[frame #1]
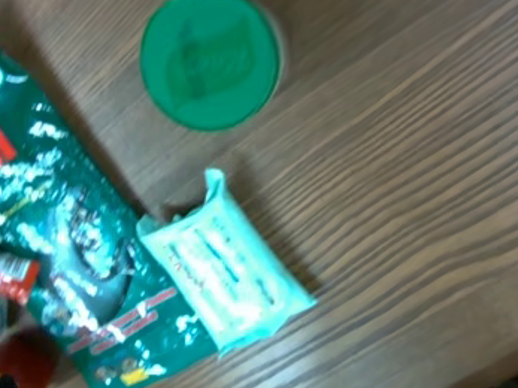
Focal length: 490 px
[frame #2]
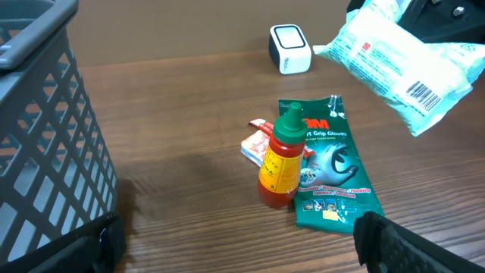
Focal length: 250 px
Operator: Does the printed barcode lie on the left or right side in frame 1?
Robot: left
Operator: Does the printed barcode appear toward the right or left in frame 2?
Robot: right
